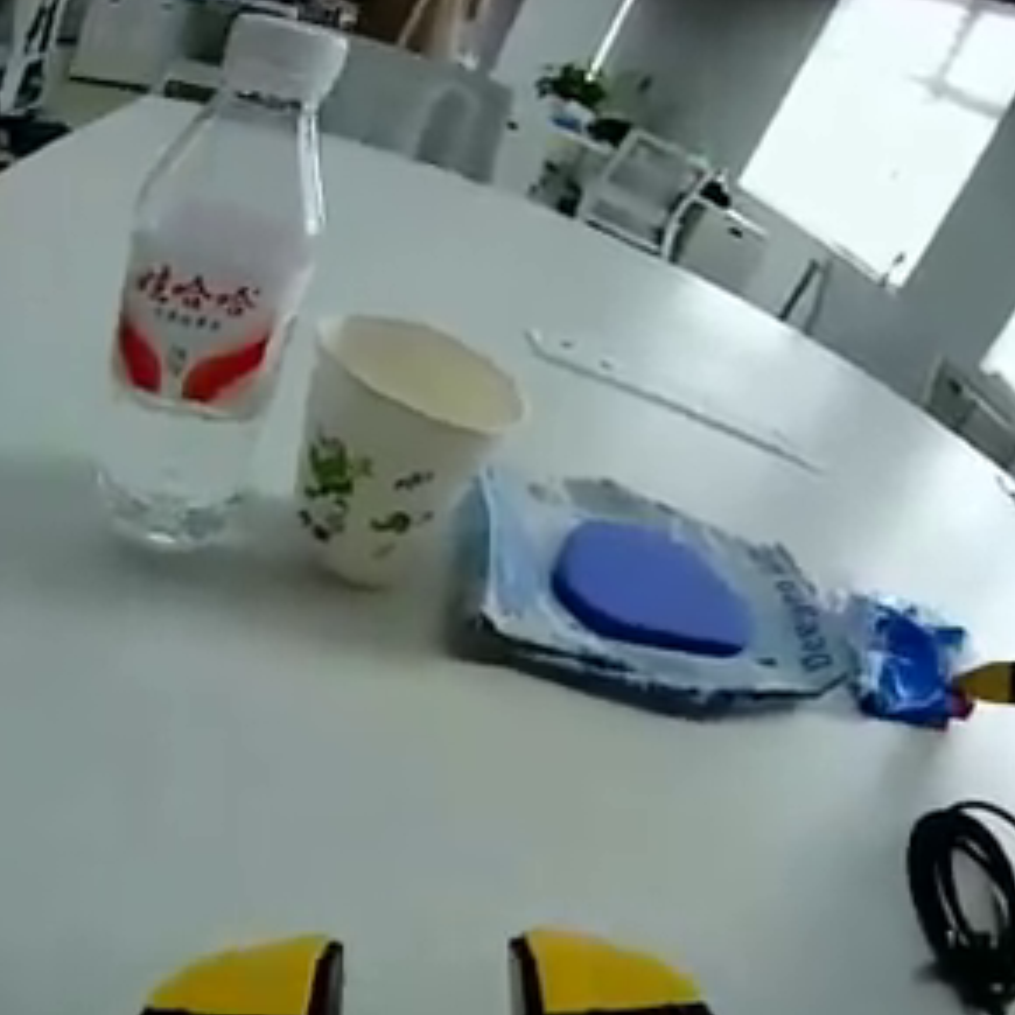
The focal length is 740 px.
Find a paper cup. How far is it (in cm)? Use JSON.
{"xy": [411, 411], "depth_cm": 21.1}
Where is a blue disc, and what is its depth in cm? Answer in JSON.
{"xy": [635, 586], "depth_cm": 31.2}
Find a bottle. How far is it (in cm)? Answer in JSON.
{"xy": [232, 201], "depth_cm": 16.5}
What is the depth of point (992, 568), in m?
0.68
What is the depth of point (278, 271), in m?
0.18
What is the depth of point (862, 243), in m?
2.88
